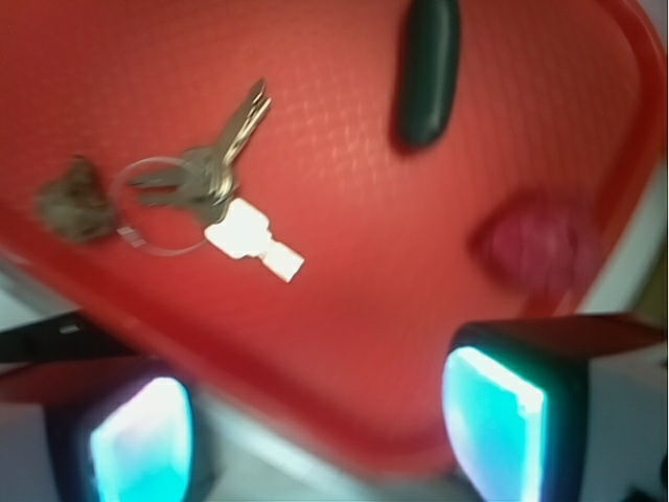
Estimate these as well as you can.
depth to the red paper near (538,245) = 5.8 in
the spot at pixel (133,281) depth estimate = 7.2 in
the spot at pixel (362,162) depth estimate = 7.0 in
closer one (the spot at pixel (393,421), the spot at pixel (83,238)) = the spot at pixel (83,238)
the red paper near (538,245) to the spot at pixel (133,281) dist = 7.9 in
